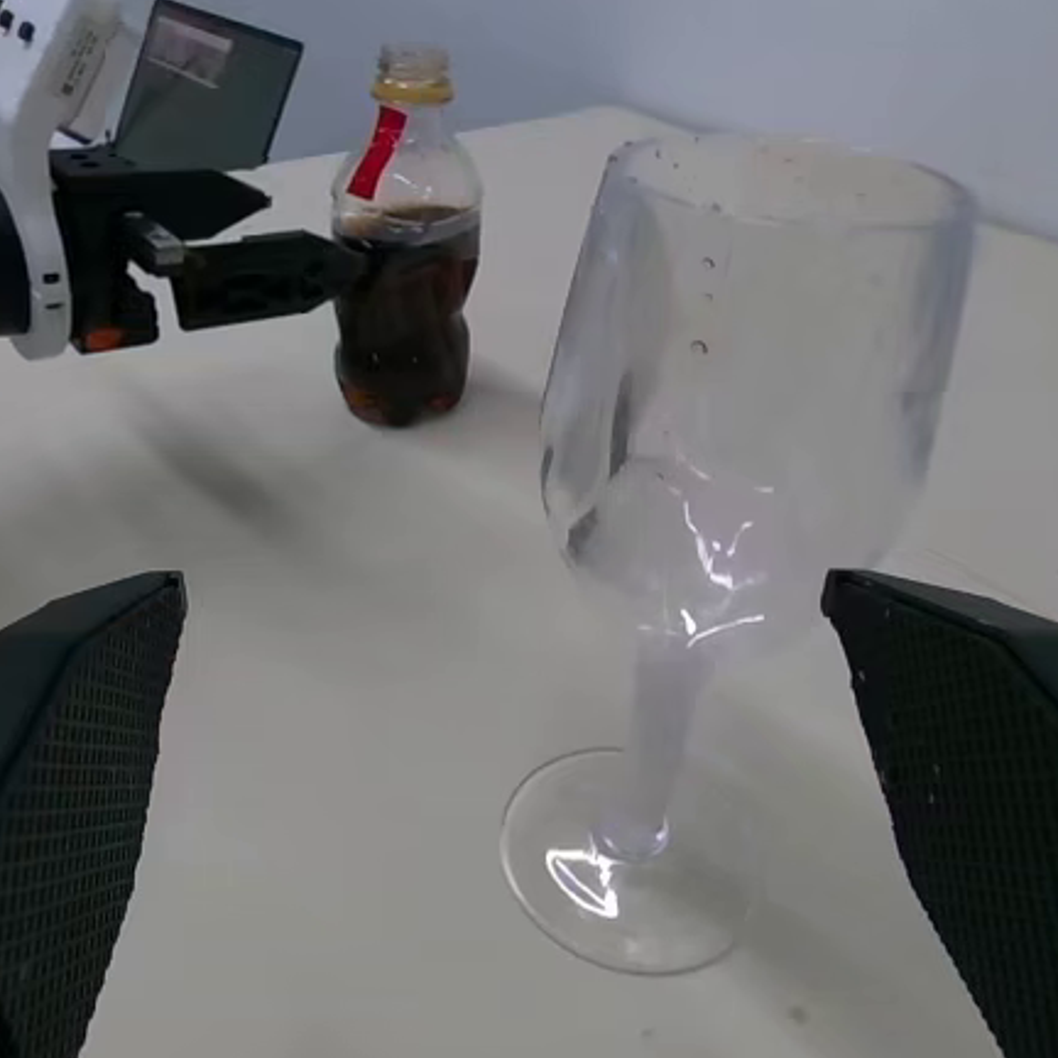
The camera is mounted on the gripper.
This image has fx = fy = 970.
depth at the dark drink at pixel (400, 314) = 39.8 centimetres
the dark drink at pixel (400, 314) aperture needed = 5.4 centimetres
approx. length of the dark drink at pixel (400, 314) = 9.5 centimetres
